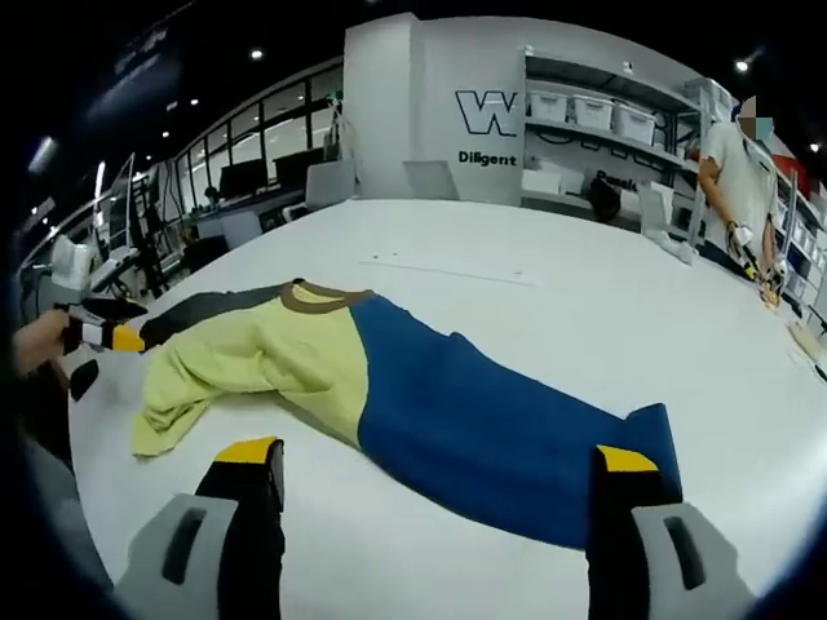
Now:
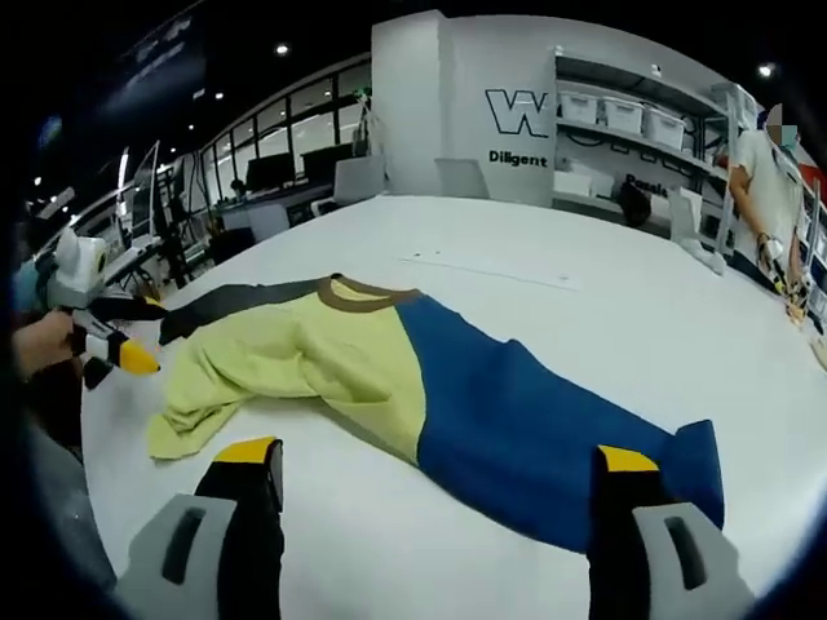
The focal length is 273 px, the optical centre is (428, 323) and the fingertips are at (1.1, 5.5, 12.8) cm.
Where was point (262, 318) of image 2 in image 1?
[228, 322]
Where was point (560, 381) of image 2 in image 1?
[503, 371]
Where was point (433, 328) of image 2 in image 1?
[383, 326]
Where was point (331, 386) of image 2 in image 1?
[286, 380]
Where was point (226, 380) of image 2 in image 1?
[197, 379]
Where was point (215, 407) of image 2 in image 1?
[188, 405]
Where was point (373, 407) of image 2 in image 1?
[319, 396]
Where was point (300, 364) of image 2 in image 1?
[260, 362]
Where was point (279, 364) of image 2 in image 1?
[242, 363]
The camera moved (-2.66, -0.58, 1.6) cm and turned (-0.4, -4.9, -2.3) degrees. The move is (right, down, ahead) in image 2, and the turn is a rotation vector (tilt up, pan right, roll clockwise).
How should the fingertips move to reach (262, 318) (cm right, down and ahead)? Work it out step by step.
In image 1: (228, 322)
Lens distortion: too large to triangulate
Estimated depth ≈ 22.6 cm
Right of the camera ≈ -15.8 cm
Down from the camera ≈ -0.5 cm
From the fingertips = (right, down, depth) − fingertips = (-15.8, -0.5, 22.6) − (1.1, 5.5, 12.8) = (-16.9, -6.0, 9.8) cm
Would the fingertips close on that exact spot? no
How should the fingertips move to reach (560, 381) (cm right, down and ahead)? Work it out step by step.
In image 1: (503, 371)
Lens distortion: too large to triangulate
Estimated depth ≈ 19.8 cm
Right of the camera ≈ 10.6 cm
Down from the camera ≈ 4.7 cm
From the fingertips = (right, down, depth) − fingertips = (10.6, 4.7, 19.8) − (1.1, 5.5, 12.8) = (9.5, -0.8, 7.0) cm
Would the fingertips close on that exact spot? no
